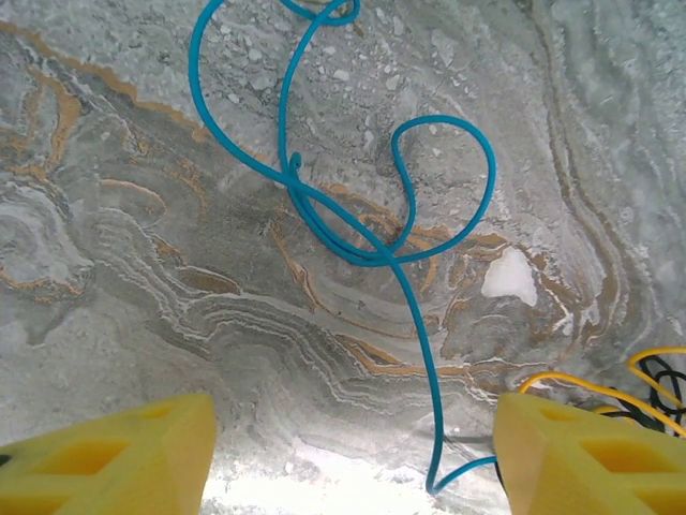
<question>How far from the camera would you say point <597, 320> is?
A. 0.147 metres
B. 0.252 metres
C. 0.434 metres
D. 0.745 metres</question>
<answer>A. 0.147 metres</answer>
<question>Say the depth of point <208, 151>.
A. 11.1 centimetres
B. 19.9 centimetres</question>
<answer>A. 11.1 centimetres</answer>
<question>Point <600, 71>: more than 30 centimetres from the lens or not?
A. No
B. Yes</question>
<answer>A. No</answer>
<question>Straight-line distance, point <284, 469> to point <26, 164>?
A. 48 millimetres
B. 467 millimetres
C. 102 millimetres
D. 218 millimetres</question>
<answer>C. 102 millimetres</answer>
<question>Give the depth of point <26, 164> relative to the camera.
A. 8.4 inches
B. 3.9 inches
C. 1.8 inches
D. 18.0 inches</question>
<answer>B. 3.9 inches</answer>
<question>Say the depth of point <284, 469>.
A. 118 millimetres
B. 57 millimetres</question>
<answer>A. 118 millimetres</answer>
